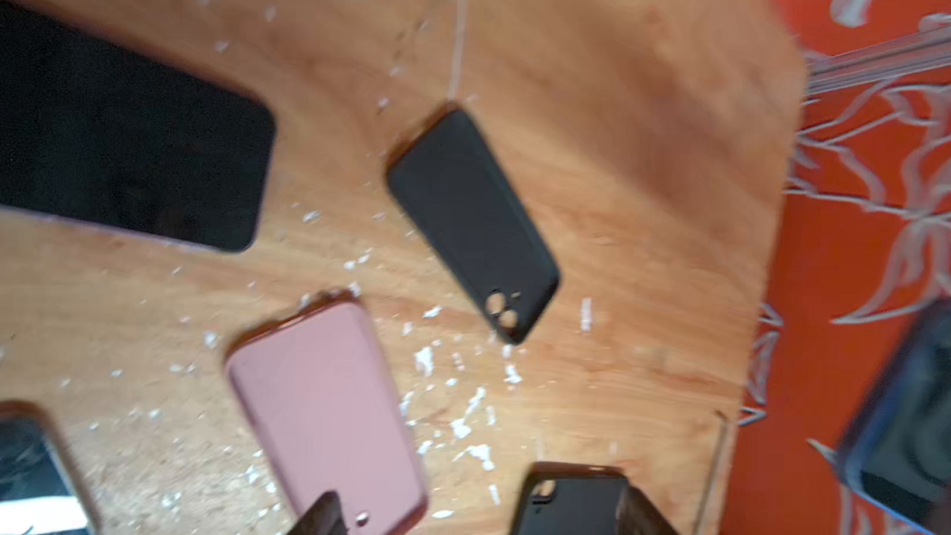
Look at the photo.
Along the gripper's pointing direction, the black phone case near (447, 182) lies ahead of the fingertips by 20 centimetres.
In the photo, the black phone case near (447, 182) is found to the left of the gripper.
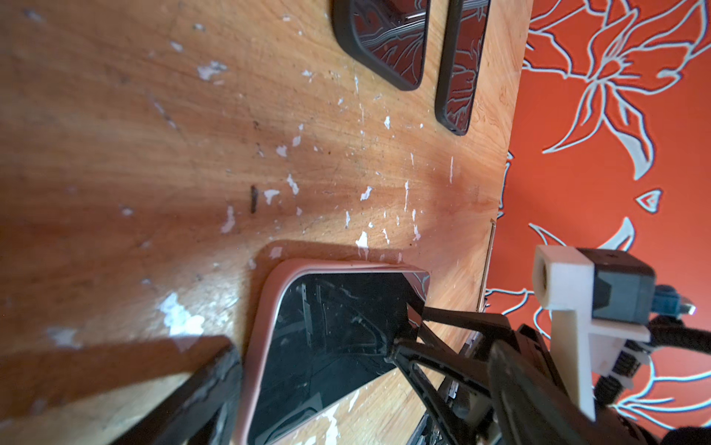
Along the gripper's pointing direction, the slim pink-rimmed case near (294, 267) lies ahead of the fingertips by 2 centimetres.
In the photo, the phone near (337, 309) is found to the left of the gripper.
